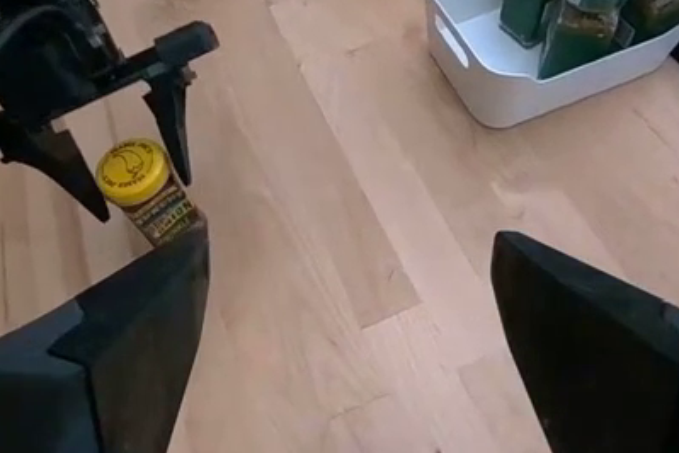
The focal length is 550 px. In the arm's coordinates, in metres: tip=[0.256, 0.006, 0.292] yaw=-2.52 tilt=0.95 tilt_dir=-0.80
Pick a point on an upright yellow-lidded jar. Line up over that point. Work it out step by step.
Upright yellow-lidded jar: at (143, 193)
Where the gripper would land: (407, 431)
Gap right in the image ≈ -0.153 m
Gap up in the image ≈ 0.130 m
Image right, in the arm's axes = (cos(yaw), sin(yaw)) = (cos(-2.52), sin(-2.52)) = (-0.813, -0.582)
Image up, in the arm's axes = (-sin(yaw), cos(yaw)) = (0.582, -0.813)
Move = gap right · image right + gap up · image up = -0.153 · (-0.813, -0.582) + 0.130 · (0.582, -0.813) = (0.200, -0.017) m
Target = tip + move = (0.256, 0.006) + (0.200, -0.017) = (0.456, -0.011) m
Length of the move = √(0.200² + (-0.017)²) = 0.201 m
Lined up before moving (within 0.02 m)? 0.201 ≥ 0.02, so no
